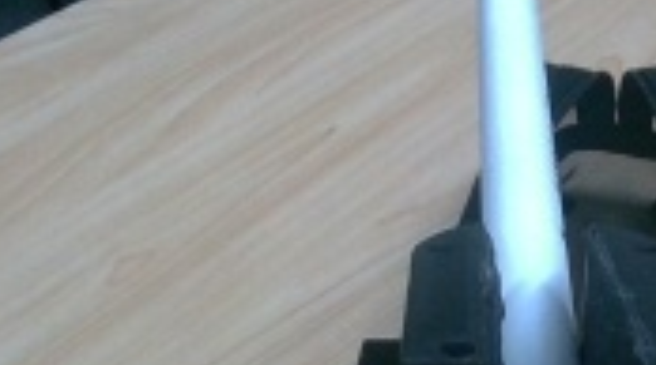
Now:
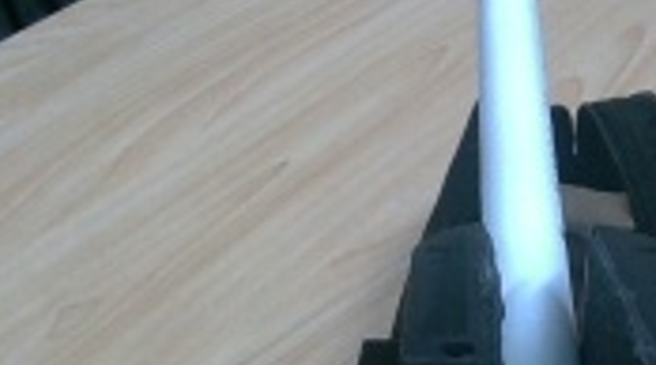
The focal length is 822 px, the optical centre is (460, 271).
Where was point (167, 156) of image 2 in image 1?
[220, 119]
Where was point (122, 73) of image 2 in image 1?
[177, 42]
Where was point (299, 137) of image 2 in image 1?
[347, 105]
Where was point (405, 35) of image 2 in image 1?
[450, 13]
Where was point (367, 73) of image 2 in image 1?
[413, 47]
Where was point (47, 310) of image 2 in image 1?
[105, 258]
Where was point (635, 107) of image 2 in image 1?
out of view
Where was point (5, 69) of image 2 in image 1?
[65, 36]
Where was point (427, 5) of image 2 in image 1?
out of view
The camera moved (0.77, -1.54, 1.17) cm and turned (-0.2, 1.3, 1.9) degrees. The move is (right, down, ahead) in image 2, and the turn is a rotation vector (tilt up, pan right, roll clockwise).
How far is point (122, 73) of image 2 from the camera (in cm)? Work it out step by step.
In image 1: (177, 42)
Lens distortion: small
Corrected for the turn = (177, 42) rotated by (0.2, -1.3, -1.9) degrees = (148, 47)
Disparity in x = 148 - 122 = 26 px
Pixels from centre = 148 - 460 = -312 px
Depth = (focal length * move right - pixels from centre * move ahead) / disparity = (822 * 0.77 - (-312) * 1.17) / 26 = (632.94 - (-365.04)) / 26 = 997.98 / 26 = 38.4 cm
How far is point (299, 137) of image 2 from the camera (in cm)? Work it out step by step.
In image 1: (347, 105)
Lens distortion: small
Corrected for the turn = (347, 105) rotated by (0.2, -1.3, -1.9) degrees = (322, 106)
Disparity in y = 106 - 137 = -31 px
Pixels from centre = 106 - 271 = -165 px
Depth = (focal length * move down - pixels from centre * move ahead) / disparity = (822 * (-1.54) - (-165) * 1.17) / (-31) = (-1265.88 - (-193.05)) / (-31) = -1072.83 / (-31) = 34.6 cm
